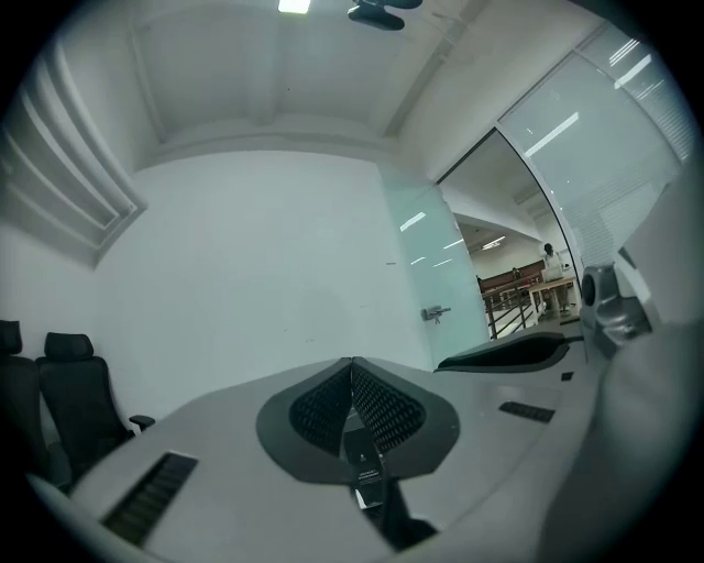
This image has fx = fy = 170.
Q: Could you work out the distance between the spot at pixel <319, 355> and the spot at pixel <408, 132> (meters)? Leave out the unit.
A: 2.86
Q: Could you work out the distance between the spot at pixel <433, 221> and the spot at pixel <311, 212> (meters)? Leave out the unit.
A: 1.12
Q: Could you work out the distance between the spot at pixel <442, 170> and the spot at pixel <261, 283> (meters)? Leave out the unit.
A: 2.12
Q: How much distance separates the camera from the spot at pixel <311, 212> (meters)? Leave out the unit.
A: 1.07
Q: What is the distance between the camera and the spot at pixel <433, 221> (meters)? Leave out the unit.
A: 1.44
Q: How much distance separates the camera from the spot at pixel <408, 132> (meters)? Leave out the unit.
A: 1.83
